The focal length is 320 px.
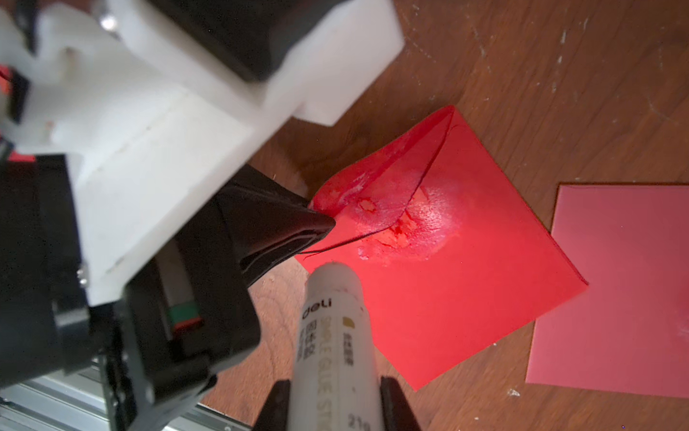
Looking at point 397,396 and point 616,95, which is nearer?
point 397,396

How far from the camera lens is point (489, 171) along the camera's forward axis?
6.99 inches

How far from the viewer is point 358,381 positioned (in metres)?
0.075

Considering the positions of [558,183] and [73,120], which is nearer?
[73,120]

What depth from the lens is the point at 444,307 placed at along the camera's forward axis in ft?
0.664

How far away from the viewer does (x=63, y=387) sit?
26.0cm

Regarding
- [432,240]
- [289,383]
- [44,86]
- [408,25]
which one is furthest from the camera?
[432,240]

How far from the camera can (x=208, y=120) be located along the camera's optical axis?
2.63 inches

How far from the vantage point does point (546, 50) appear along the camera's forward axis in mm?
161

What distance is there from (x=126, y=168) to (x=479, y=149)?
0.162m

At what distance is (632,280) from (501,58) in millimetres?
139

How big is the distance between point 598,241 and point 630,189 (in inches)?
1.15

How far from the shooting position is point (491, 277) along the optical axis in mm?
193

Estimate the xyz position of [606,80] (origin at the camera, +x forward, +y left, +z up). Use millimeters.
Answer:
(162, -129, 62)

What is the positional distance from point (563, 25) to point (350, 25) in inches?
5.87

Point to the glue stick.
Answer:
[333, 333]

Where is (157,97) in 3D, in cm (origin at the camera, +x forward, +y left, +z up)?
(6.6, 3.8, 2.3)

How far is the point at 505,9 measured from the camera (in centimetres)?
15.7
